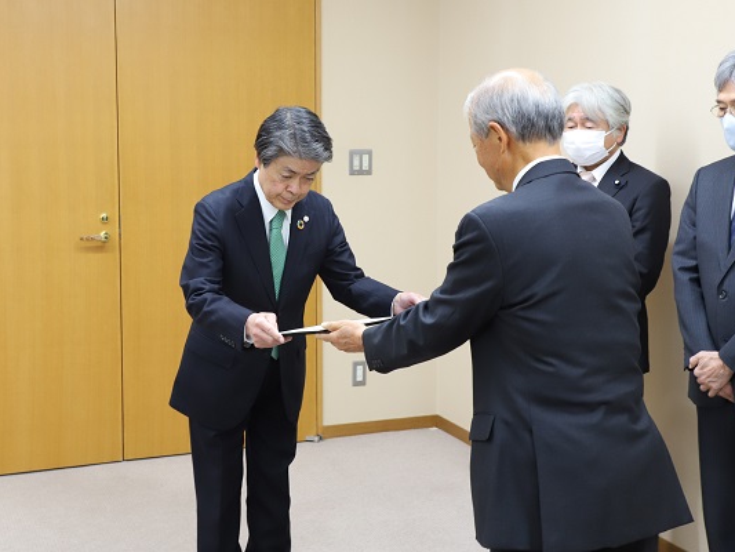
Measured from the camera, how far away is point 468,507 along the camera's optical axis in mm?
4263

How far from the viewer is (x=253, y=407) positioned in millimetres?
3072

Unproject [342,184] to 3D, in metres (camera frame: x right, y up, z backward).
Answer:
(-0.13, 0.48, -5.21)

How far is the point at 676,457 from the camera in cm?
362

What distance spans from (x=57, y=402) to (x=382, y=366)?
2.98m

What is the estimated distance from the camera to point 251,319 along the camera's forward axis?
2681 millimetres

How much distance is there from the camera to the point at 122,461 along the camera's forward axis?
4.90 meters

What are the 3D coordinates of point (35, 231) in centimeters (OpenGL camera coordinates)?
(-152, 21, -461)

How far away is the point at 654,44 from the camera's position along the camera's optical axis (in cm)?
367

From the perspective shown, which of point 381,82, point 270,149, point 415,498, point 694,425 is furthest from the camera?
point 381,82

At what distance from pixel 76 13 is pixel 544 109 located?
319cm

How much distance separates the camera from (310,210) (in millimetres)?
3042

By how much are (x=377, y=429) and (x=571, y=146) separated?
2.41 metres

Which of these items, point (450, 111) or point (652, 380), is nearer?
point (652, 380)

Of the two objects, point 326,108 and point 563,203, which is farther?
point 326,108

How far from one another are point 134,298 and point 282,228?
205 cm

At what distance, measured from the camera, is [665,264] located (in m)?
3.59

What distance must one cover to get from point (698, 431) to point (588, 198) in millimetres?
1390

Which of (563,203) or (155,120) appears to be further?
(155,120)

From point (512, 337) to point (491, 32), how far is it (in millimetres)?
3104

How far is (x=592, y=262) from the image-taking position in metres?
2.00

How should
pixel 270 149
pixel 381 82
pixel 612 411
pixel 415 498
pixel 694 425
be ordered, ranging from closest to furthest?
1. pixel 612 411
2. pixel 270 149
3. pixel 694 425
4. pixel 415 498
5. pixel 381 82

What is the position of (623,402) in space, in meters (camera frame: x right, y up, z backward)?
(0.52, -0.26, -2.03)
